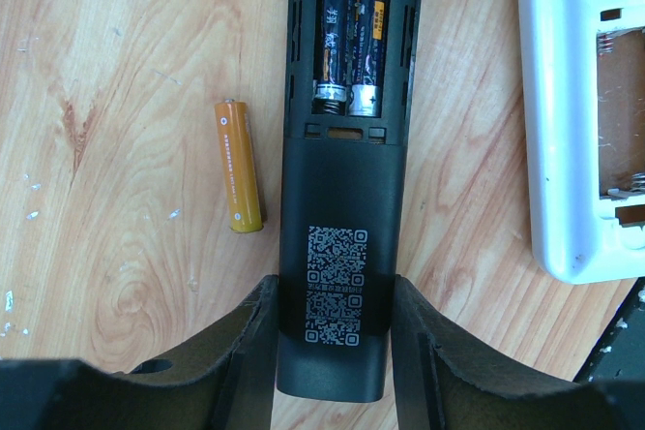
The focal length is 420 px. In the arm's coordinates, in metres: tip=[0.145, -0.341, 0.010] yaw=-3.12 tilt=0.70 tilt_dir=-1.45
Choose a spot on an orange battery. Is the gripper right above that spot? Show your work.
Orange battery: at (229, 110)
Where the gripper would land: (337, 285)
Gap right in the picture ≈ -0.034 m
Gap up in the picture ≈ 0.059 m
Picture right, in the arm's axes = (cos(yaw), sin(yaw)) = (cos(-3.12), sin(-3.12)) = (-1.000, -0.022)
Picture up, in the arm's axes = (-sin(yaw), cos(yaw)) = (0.022, -1.000)
Move = gap right × picture right + gap up × picture up = -0.034 × (-1.000, -0.022) + 0.059 × (0.022, -1.000) = (0.035, -0.058) m
Target = tip + move = (0.145, -0.341) + (0.035, -0.058) = (0.180, -0.399) m
Distance to move = √(0.035² + (-0.058)²) = 0.068 m
Lined up (within 0.02 m)? 0.068 ≥ 0.02, so no
